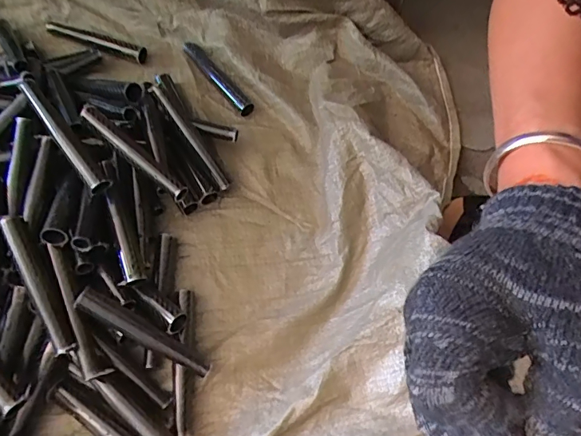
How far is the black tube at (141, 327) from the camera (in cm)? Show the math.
Endpoints: (79, 294), (208, 371)
True size ≈ 15.2 cm
Size in the image = √((208 − 79)² + (371 − 294)²) = 150 px
Focal length ≈ 450 px
Distance = focal length × true size / size in the image = 450 × 15.2 / 150 = 45.6 cm
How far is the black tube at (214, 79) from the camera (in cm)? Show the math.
Endpoints: (184, 42), (251, 113)
True size ≈ 13.9 cm
Size in the image = √((251 − 184)² + (113 − 42)²) = 98 px
Distance = focal length × true size / size in the image = 450 × 13.9 / 98 = 63.8 cm
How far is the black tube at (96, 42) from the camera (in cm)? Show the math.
Endpoints: (45, 23), (147, 57)
True size ≈ 15.3 cm
Size in the image = √((147 − 45)² + (57 − 23)²) = 108 px
Distance = focal length × true size / size in the image = 450 × 15.3 / 108 = 63.8 cm
